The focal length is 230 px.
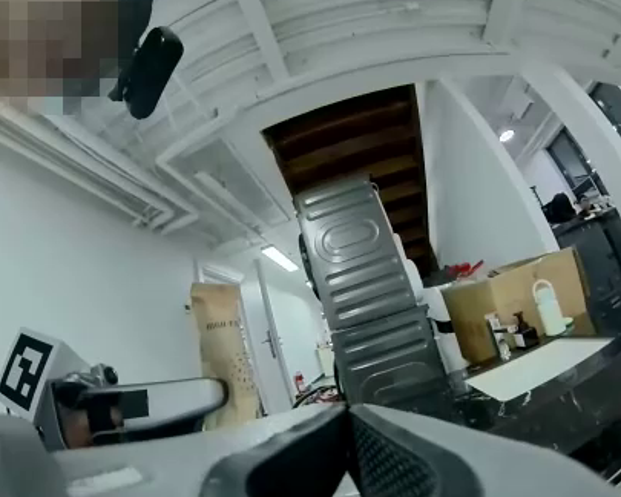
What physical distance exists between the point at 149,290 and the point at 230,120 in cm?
149.1

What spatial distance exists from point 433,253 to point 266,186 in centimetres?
213.2

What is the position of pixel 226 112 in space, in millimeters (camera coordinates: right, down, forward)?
(-563, -898, 1444)

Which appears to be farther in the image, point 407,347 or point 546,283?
point 407,347

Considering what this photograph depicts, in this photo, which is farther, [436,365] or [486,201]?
[486,201]

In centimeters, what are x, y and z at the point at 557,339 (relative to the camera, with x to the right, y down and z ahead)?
(89.6, 29.7, 51.6)

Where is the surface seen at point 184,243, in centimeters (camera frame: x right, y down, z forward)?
(-142.1, -9.1, 252.9)

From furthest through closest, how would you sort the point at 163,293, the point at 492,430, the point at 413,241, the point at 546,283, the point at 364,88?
the point at 413,241 > the point at 163,293 > the point at 364,88 > the point at 546,283 > the point at 492,430

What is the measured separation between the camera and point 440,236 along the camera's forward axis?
2442mm

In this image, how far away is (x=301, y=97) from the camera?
152.4 centimetres

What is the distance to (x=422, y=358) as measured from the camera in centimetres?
95.8

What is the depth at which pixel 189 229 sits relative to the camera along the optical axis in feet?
8.67

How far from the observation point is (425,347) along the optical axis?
972 millimetres

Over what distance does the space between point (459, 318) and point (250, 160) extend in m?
1.93

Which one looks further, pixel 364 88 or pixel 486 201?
pixel 364 88

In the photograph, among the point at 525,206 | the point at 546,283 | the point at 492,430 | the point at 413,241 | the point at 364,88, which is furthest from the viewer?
the point at 413,241

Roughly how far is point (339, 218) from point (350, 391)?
0.94 meters

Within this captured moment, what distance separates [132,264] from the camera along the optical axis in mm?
1743

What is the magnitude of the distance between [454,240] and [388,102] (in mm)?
1442

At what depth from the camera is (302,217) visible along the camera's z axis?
136.6 centimetres

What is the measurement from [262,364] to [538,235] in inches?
119.98

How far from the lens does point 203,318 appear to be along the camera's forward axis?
179mm

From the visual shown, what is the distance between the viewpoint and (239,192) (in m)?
2.35
